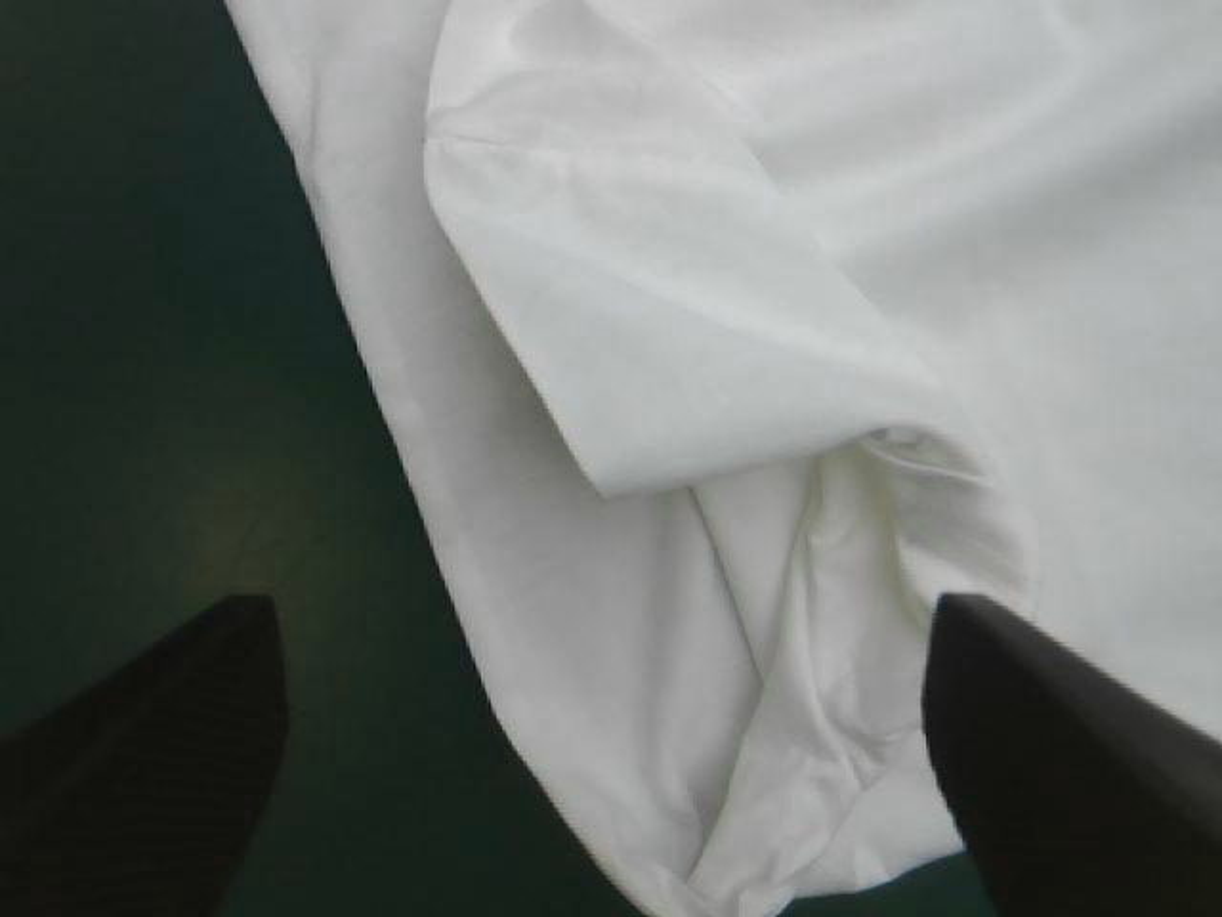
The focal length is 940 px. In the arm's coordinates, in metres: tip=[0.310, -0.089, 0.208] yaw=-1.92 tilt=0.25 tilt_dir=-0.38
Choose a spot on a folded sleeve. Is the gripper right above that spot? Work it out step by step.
Folded sleeve: at (669, 325)
Where the gripper would land: (604, 505)
Gap right in the picture ≈ 0.017 m
Gap up in the picture ≈ 0.039 m
Picture right, in the arm's axes = (cos(yaw), sin(yaw)) = (cos(-1.92), sin(-1.92)) = (-0.342, -0.940)
Picture up, in the arm's axes = (-sin(yaw), cos(yaw)) = (0.940, -0.342)
Move = gap right × picture right + gap up × picture up = 0.017 × (-0.342, -0.940) + 0.039 × (0.940, -0.342) = (0.031, -0.029) m
New position = tip + move = (0.310, -0.089) + (0.031, -0.029) = (0.341, -0.118) m
Length of the move = √(0.031² + (-0.029)²) = 0.042 m
Lined up (within 0.02 m)? 0.042 ≥ 0.02, so no
